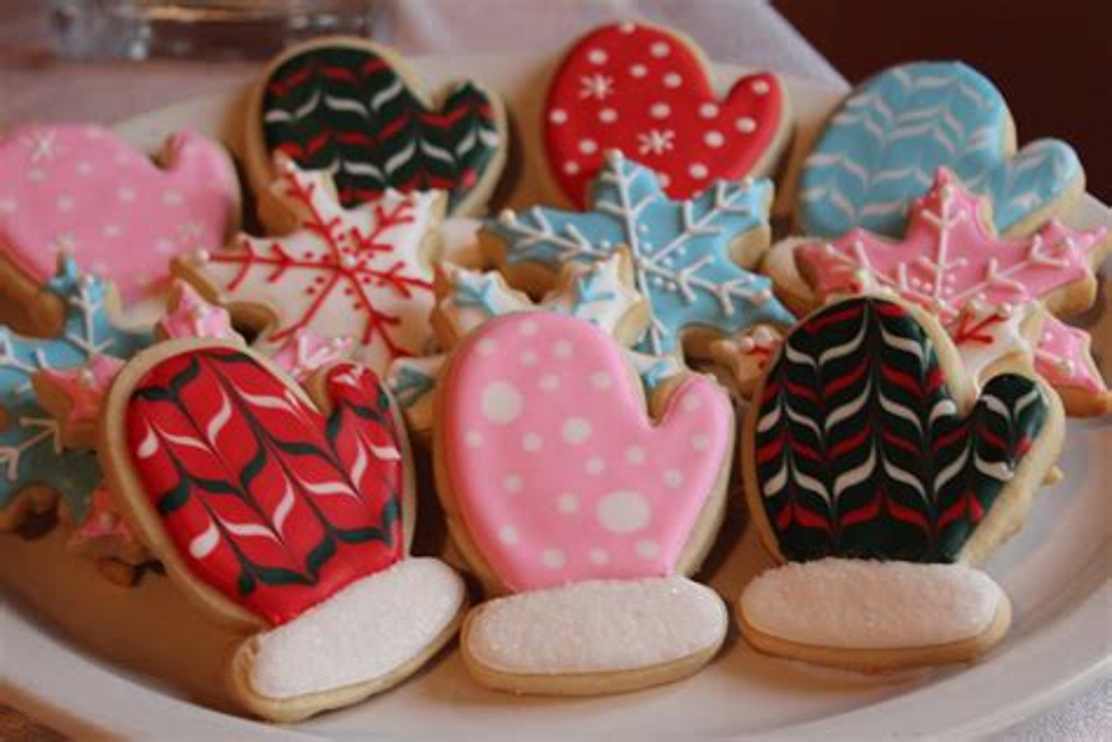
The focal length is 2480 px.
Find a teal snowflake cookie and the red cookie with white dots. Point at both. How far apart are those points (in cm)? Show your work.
Teal snowflake cookie: pixel (662, 250), depth ≈ 66.5 cm
Red cookie with white dots: pixel (658, 113), depth ≈ 72.0 cm
Gap in the image plane ≈ 4.2 cm
Depth gap = 72.0 − 66.5 = 5.5 cm
Straight-line distance = √(gap in the image plane² + depth gap²) = √(4.2² + 5.5²) = 6.9 cm
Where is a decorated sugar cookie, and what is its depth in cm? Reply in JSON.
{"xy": [580, 506], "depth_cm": 57.5}
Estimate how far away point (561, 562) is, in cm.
56.9
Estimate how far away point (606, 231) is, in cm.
66.8
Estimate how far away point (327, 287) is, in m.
0.661
